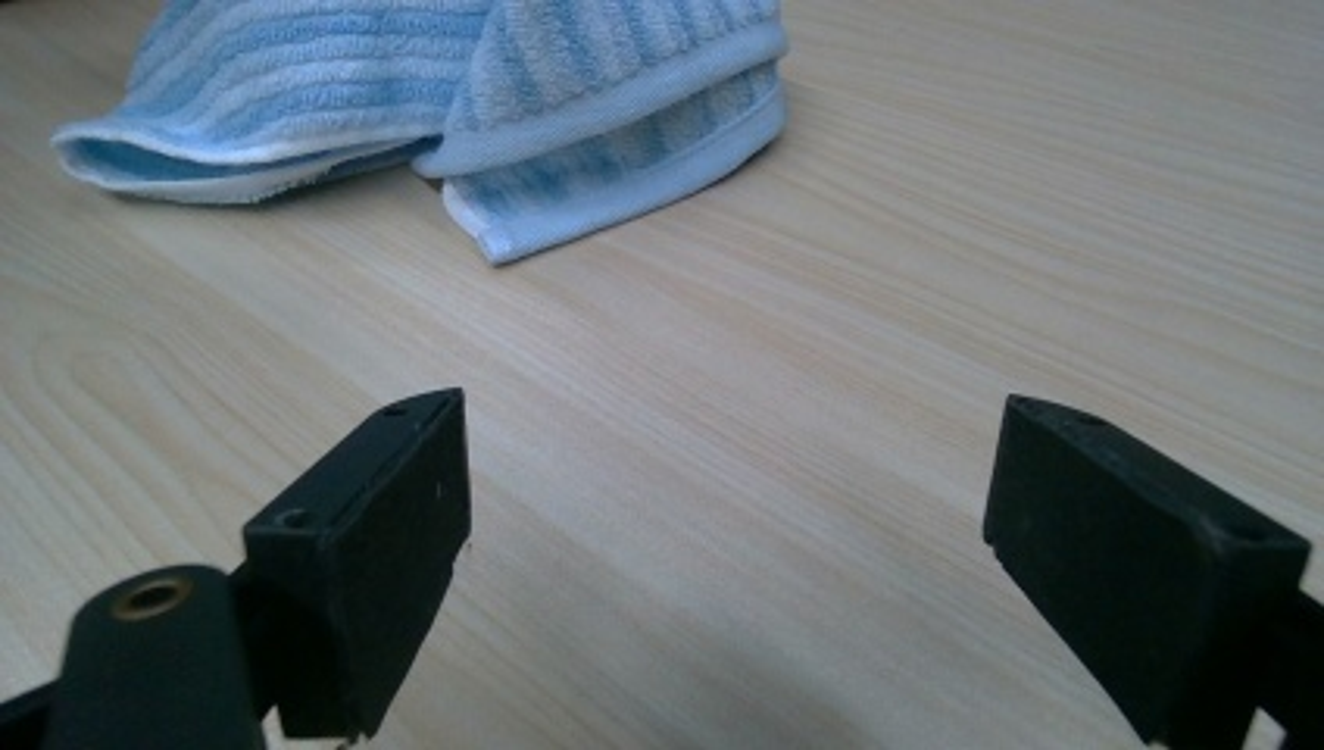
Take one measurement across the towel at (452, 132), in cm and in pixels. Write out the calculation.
Real size ≈ 22.2 cm
Opposite edges: (57, 132), (779, 132)
Apparent size = 779 - 57 = 722 px
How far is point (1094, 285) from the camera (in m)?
0.21
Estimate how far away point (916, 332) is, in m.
0.19
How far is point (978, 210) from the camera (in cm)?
22.8
